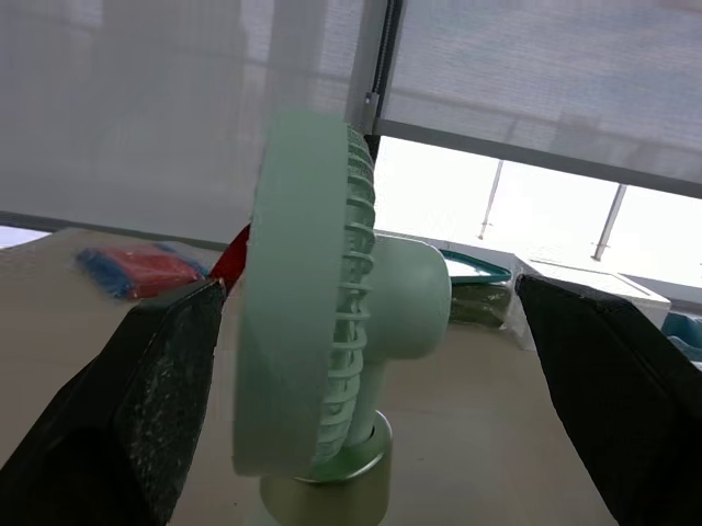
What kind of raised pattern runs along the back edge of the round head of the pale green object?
Evenly spaced ribs or slats
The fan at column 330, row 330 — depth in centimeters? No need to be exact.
9 cm
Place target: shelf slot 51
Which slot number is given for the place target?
Slot 51
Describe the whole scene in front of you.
A small pale green fan stands on a smooth, light-coloured surface between two dark gripper fingers. Behind it are a red and blue packet, a white box and a few other items. Light-coloured blinds hang in the background, with bright daylight coming through the uncovered part of the window.
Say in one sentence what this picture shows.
Your two black gripper fingers are on either side of a little mint-coloured fan on a table, with window blinds behind it.
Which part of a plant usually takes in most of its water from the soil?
The roots
